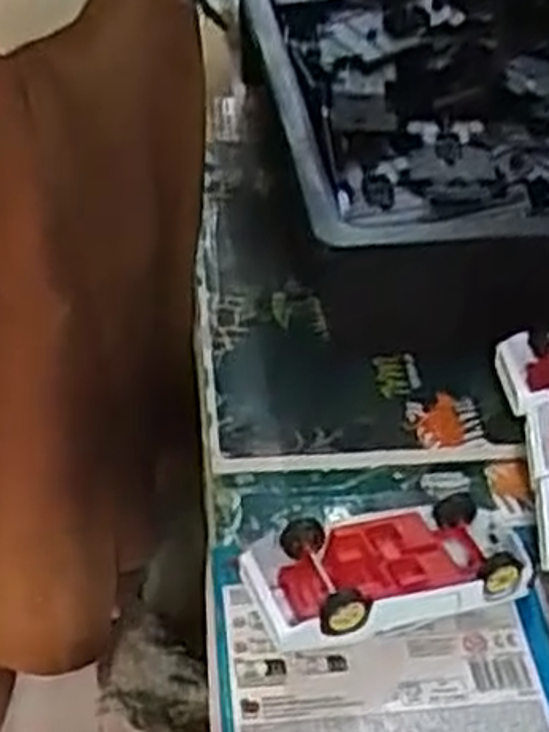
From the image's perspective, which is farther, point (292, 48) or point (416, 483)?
point (292, 48)

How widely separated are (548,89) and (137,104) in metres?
0.291

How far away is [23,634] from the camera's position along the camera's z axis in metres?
0.710

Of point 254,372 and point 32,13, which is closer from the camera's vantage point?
point 32,13

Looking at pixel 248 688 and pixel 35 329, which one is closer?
pixel 248 688

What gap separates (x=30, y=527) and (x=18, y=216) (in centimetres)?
21.6

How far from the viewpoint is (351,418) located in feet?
1.981

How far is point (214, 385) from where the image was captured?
2.060 ft

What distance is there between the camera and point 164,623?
1.012m

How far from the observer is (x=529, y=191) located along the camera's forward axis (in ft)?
2.179

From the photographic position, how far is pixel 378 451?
0.583 metres

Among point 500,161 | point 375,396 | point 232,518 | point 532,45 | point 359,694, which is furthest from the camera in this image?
point 532,45

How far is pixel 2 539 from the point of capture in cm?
67.6

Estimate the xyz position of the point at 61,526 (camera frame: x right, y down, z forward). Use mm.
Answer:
(-127, 96, 665)

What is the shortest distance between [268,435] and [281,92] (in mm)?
247

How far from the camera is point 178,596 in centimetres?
100.3

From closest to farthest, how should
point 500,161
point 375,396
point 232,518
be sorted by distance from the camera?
1. point 232,518
2. point 375,396
3. point 500,161

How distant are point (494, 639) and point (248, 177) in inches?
16.81

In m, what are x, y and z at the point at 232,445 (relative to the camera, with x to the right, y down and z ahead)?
(-0.022, 0.042, 0.587)

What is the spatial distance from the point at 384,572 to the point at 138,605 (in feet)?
1.868

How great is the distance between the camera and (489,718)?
451mm

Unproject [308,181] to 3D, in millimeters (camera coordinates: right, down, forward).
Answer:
(20, -102, 644)

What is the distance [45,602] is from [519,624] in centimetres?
32.6
